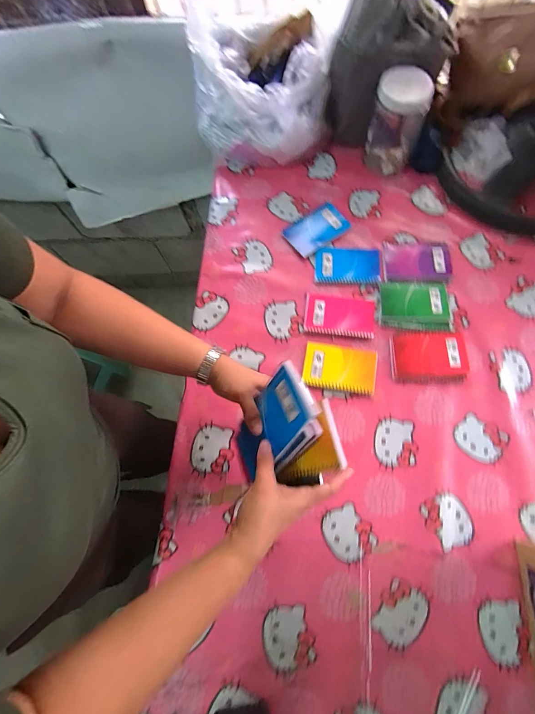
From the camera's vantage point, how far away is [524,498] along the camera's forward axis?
45.3cm

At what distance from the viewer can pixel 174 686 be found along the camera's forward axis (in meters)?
0.43

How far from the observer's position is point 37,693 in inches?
9.96

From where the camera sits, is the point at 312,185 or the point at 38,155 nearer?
the point at 312,185

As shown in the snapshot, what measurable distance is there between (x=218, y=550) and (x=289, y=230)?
0.60m

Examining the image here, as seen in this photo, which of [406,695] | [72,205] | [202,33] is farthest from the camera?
[72,205]

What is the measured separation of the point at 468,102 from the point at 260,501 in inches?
36.45

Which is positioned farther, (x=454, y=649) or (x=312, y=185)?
(x=312, y=185)

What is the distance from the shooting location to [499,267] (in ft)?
1.95

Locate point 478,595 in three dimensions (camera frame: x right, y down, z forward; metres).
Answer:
(0.322, 0.360, 0.424)

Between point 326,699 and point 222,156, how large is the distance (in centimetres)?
101.3

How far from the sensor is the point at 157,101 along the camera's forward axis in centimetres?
80.3

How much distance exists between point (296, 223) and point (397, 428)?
18.73 inches

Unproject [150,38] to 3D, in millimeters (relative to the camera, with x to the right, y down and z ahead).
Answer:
(-240, -678, 720)

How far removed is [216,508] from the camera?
0.51 meters

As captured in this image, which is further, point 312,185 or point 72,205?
point 72,205

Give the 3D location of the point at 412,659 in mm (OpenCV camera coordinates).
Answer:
(214, 439, 413)

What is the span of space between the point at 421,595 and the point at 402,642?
0.07 metres

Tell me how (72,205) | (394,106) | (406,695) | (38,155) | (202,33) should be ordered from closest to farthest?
(406,695) → (394,106) → (202,33) → (38,155) → (72,205)

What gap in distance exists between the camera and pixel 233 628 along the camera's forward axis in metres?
0.45

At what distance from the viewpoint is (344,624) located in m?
0.43

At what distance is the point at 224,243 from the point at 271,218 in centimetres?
12.0

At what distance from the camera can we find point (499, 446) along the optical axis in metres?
0.48
